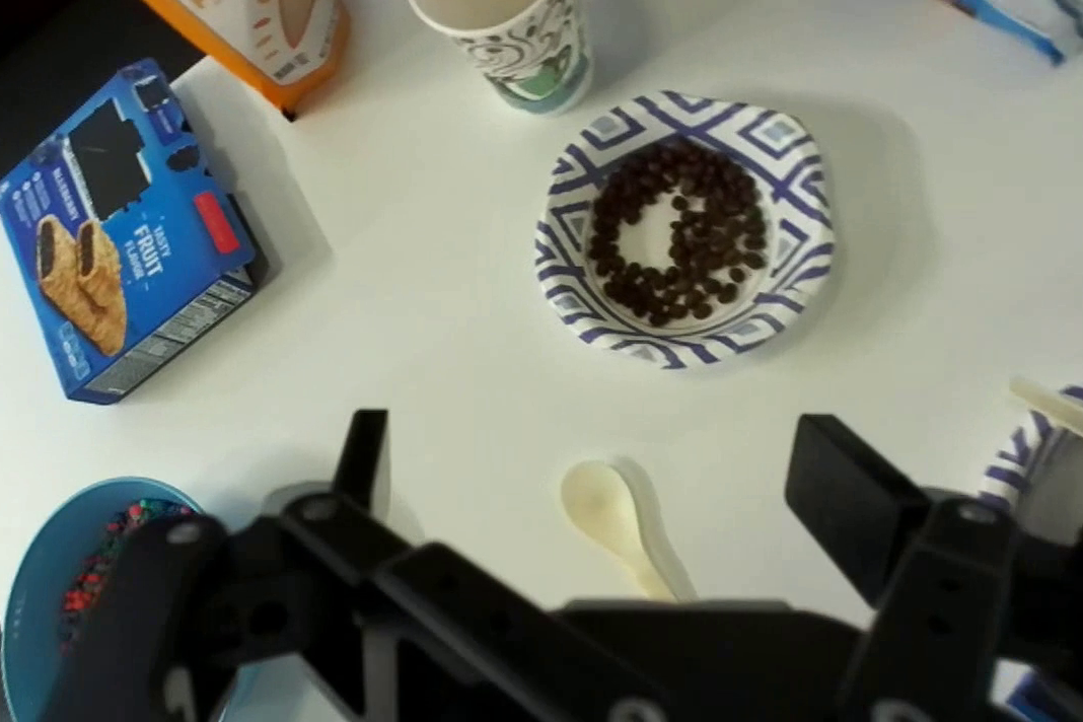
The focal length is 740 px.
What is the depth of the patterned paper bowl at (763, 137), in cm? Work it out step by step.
Physical span ≈ 14.5 cm
Opposite edges: (548, 195), (830, 268)
Span in the image = √((830 − 548)² + (268 − 195)²) = 291 px
Distance from the camera = focal length × physical span ÷ span in the image = 740 × 14.5 ÷ 291 = 36.9 cm
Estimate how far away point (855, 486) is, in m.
0.134
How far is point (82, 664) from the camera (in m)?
0.084
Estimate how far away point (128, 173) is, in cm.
51.4
